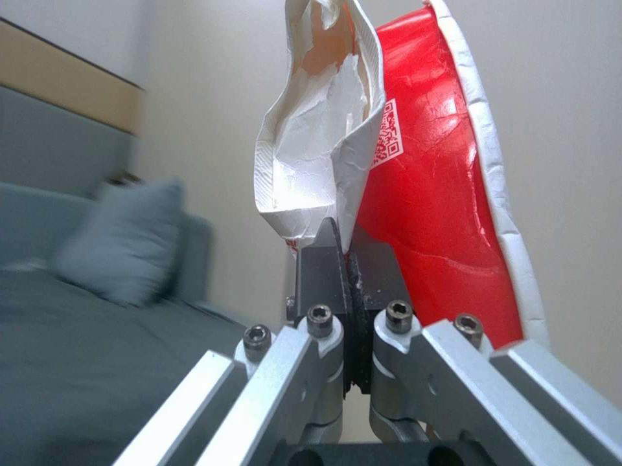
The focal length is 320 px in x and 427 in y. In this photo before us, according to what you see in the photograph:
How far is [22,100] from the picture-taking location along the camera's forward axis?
1.401 m

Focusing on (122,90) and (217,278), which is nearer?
(217,278)

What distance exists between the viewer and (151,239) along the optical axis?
121.4cm

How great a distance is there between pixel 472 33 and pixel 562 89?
0.212 meters

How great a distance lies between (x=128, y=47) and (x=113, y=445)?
5.703ft

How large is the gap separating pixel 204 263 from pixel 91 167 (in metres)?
0.862

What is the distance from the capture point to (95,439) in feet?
1.615

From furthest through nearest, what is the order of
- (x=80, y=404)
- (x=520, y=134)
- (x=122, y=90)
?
(x=122, y=90) → (x=520, y=134) → (x=80, y=404)

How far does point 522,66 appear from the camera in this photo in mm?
692

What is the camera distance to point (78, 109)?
5.076 feet

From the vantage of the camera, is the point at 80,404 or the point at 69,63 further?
the point at 69,63

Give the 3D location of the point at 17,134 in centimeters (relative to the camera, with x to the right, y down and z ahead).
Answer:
(-130.4, -33.3, 139.5)

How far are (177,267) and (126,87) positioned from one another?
0.950 m

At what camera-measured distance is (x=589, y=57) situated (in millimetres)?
625

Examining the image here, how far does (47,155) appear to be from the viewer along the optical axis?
4.823ft

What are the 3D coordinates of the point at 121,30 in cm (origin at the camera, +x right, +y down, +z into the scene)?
(-102.5, -82.7, 168.7)

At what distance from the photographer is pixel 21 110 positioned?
1400 millimetres

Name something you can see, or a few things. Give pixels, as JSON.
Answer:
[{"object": "white QR code", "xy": [387, 134]}, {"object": "red-and-white wrapper", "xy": [441, 213]}]
